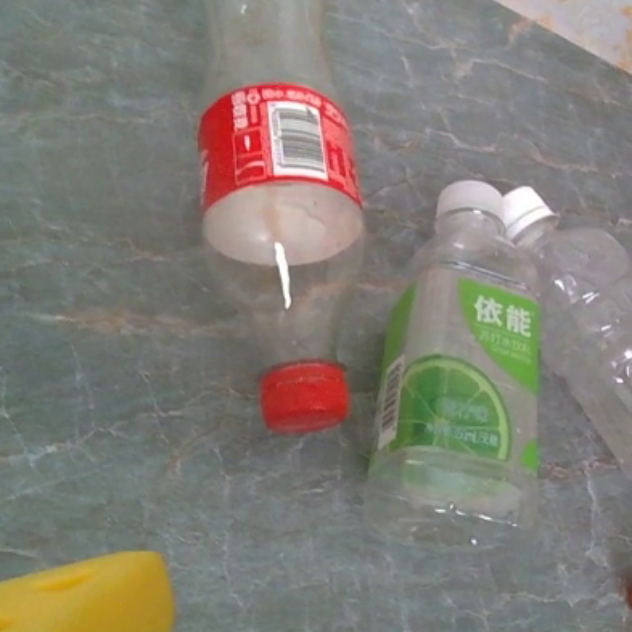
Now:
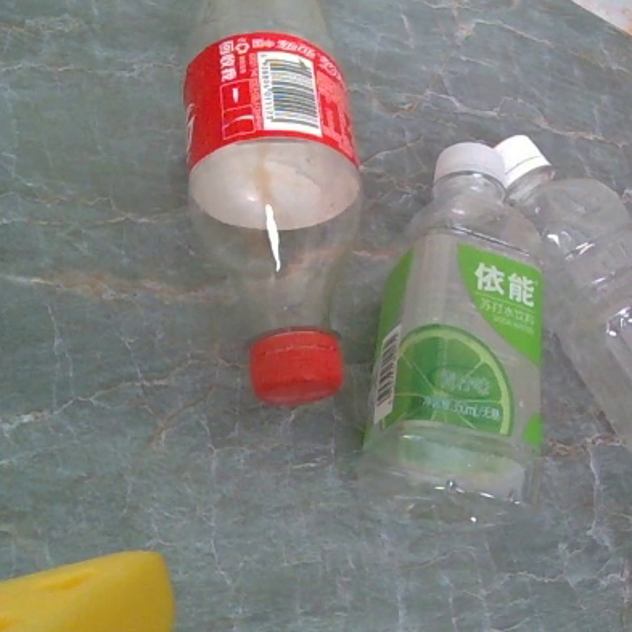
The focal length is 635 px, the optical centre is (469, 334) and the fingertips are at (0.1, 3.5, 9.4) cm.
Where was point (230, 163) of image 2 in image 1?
[242, 205]
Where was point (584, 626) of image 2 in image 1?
out of view
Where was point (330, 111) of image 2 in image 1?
[335, 156]
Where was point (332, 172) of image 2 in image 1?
[337, 213]
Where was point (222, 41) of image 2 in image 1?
[234, 91]
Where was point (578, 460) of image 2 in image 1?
[575, 483]
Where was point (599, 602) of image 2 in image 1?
[597, 621]
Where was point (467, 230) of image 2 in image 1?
[467, 265]
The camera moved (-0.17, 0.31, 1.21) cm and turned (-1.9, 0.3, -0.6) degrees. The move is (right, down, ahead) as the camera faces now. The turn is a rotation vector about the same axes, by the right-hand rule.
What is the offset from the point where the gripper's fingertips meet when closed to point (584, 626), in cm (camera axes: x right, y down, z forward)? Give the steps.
Match in image 1: out of view, so can't triangulate
Estimated depth ≈ 26.4 cm
Right of the camera = (x - centre x) × depth / focal length = (584 - 469) × 26.4 / 635 = 4.8 cm
Down from the camera = (y - centre y) × depth / focal length = (626 - 334) × 26.4 / 635 = 12.1 cm
Offset = (right, down, depth) - fingertips = (4.8, 12.1, 26.4) - (0.1, 3.5, 9.4) = (4.7, 8.6, 17.0) cm
Is that point where the fingertips would close? no
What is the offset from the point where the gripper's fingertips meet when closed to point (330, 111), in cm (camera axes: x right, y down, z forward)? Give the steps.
Match in image 1: (335, 156)
Lens distortion: small
Corrected for the turn = (335, 156) rotated by (1.9, -0.3, 0.6) degrees = (332, 131)
Parallax in y = 131 - 111 = 20 px
Pixels from centre = 131 - 334 = -203 px
Depth = (focal length × move down - pixels from centre × move ahead) / parallax = (635 × 0.31 - (-203) × 1.21) / 20 = (196.85 - (-245.63)) / 20 = 442.48 / 20 = 22.1 cm
Right of the camera = (x - centre x) × depth / focal length = (330 - 469) × 22.1 / 635 = -4.8 cm
Down from the camera = (y - centre y) × depth / focal length = (111 - 334) × 22.1 / 635 = -7.8 cm
Offset = (right, down, depth) - fingertips = (-4.8, -7.8, 22.1) - (0.1, 3.5, 9.4) = (-4.9, -11.3, 12.7) cm
Is that point where the fingertips would close? no
